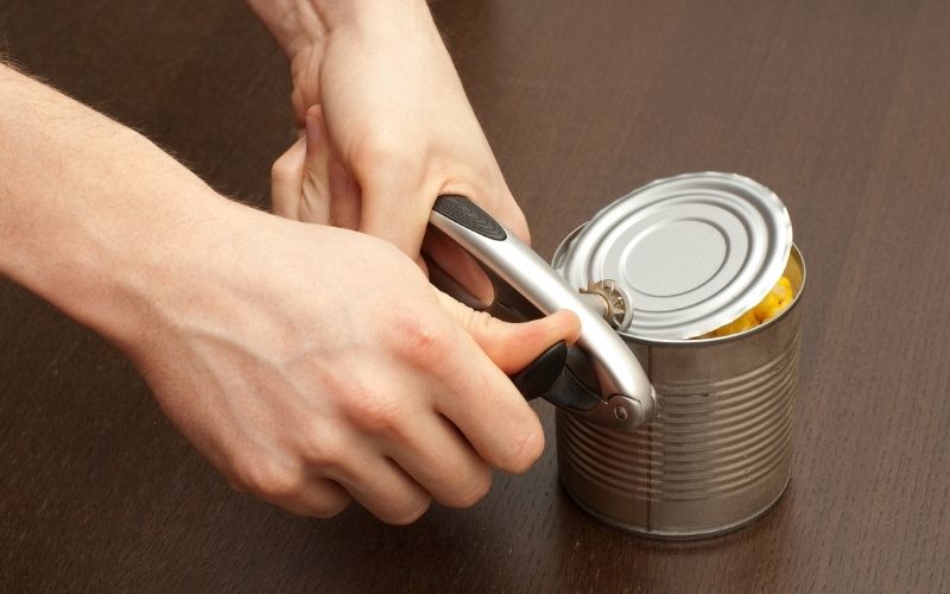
**How far back from the lens is the cut metal lid at <684, 251>?
[A] 122.7 cm
[B] 307.1 cm
[C] 194.1 cm
[D] 77.6 cm**
D

**depth of the tin can at <696, 430>
[A] 76.3 cm
[B] 37.8 cm
[C] 18.8 cm**
A

**How far is the black rubber handle grip at <469, 216> from the can opener at <545, 297>?
[A] 2.7 cm
[B] 5.6 cm**
B

**Tell me how far into the scene the can opener sits, measured from the camera.
[A] 152.6 cm
[B] 73.8 cm**
B

**Please verify whether the lens is less than 32 cm from the black rubber handle grip at <469, 216>.
[A] No
[B] Yes**
A

**Please give distance of the cut metal lid at <684, 251> from the tin can at <696, 430>.
[A] 57.8 cm
[B] 6.2 cm
[C] 27.5 cm
[D] 13.1 cm**
B

**Point <923, 415> — depth?
[A] 82.9 cm
[B] 178.4 cm**
A

**camera to point <777, 450> distance pls
[A] 42.6 cm
[B] 145.7 cm
[C] 78.8 cm
[D] 23.0 cm**
C

